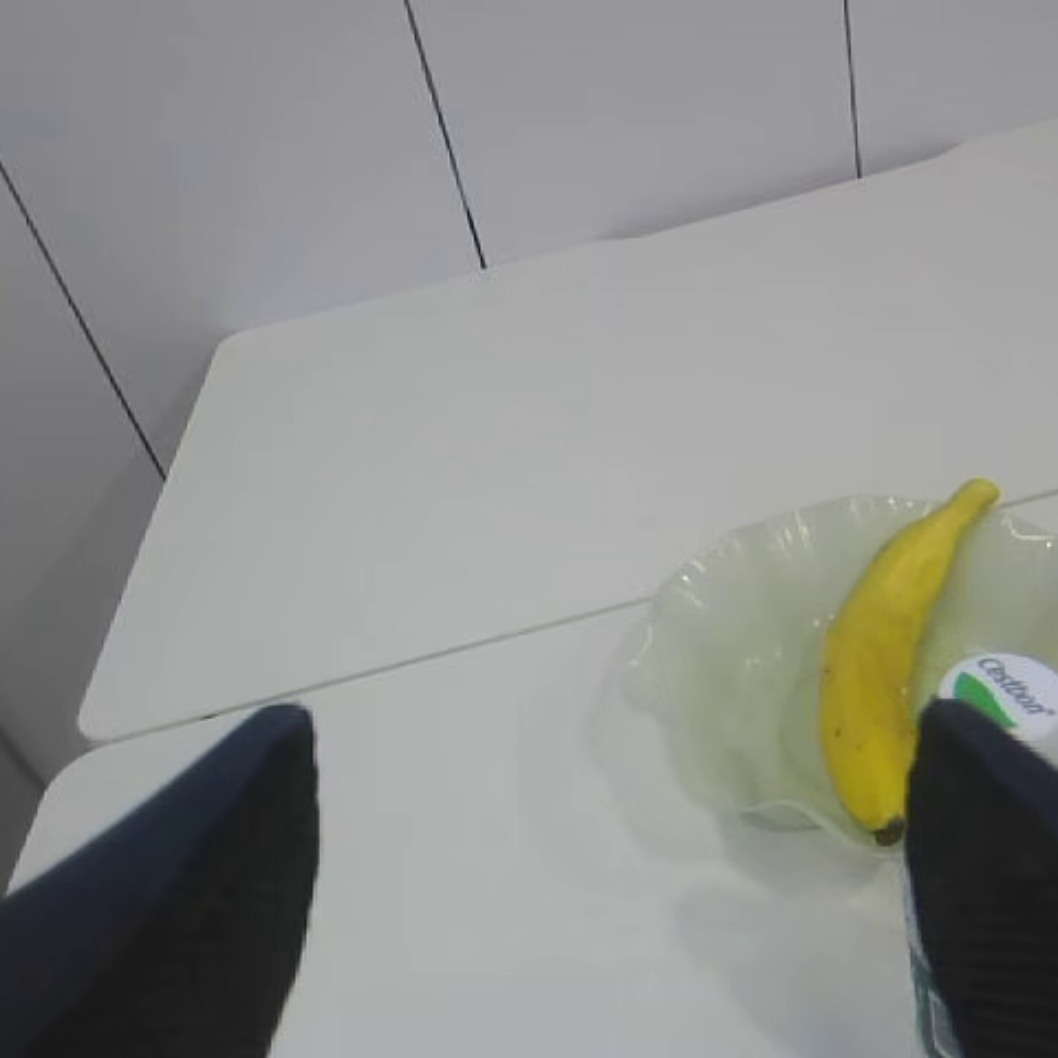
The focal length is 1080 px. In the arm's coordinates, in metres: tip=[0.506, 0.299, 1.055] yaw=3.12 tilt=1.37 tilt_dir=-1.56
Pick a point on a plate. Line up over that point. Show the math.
Plate: at (724, 664)
Where the gripper would land: below the picture
Gap right in the picture ≈ 0.015 m
Gap up in the picture ≈ 0.316 m
Picture right, in the arm's axes = (cos(yaw), sin(yaw)) = (cos(3.12), sin(3.12)) = (-1.000, 0.022)
Picture up, in the arm's axes = (-sin(yaw), cos(yaw)) = (-0.022, -1.000)
Move = gap right × picture right + gap up × picture up = 0.015 × (-1.000, 0.022) + 0.316 × (-0.022, -1.000) = (-0.022, -0.316) m
Target = tip + move = (0.506, 0.299) + (-0.022, -0.316) = (0.484, -0.017) m
Length of the move = √((-0.022)² + (-0.316)²) = 0.317 m
Lined up already (within 0.02 m)? 0.317 ≥ 0.02, so no
